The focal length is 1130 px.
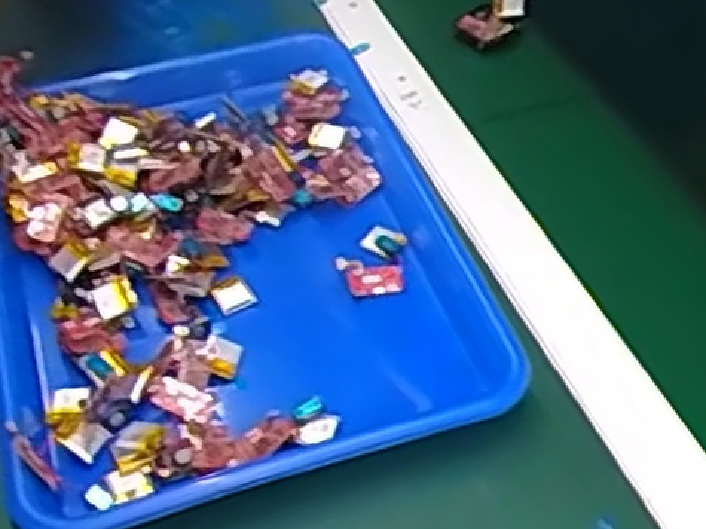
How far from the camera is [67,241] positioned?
61.6 cm

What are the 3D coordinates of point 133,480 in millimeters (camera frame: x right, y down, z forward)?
(-101, 99, 527)

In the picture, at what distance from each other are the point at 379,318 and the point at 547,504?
138mm

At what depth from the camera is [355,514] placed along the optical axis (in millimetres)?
512

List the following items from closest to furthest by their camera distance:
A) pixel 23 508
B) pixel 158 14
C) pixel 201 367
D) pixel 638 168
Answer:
pixel 23 508 < pixel 201 367 < pixel 158 14 < pixel 638 168

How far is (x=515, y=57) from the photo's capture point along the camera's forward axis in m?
0.784

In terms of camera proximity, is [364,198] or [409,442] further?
[364,198]

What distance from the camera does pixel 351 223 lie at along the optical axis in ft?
2.113

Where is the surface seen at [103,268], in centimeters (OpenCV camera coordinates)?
(-13.3, 0.2, 60.5)

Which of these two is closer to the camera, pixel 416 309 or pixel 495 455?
pixel 495 455

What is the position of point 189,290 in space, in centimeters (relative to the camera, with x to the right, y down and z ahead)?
(-8.7, 1.4, 60.3)

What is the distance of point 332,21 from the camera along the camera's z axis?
80.1 centimetres

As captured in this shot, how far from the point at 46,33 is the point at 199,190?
0.193m

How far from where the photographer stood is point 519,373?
535 millimetres

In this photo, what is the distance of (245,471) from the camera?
0.508 m

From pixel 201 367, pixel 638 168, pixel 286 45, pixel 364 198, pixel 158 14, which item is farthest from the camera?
pixel 638 168

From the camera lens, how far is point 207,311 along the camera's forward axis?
603mm

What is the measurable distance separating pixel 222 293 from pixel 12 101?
19.5 cm

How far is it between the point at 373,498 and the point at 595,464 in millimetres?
106

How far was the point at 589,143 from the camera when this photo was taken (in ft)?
2.842

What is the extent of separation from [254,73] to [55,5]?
0.510 feet

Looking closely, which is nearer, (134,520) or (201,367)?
(134,520)

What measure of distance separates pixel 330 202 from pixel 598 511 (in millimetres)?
238
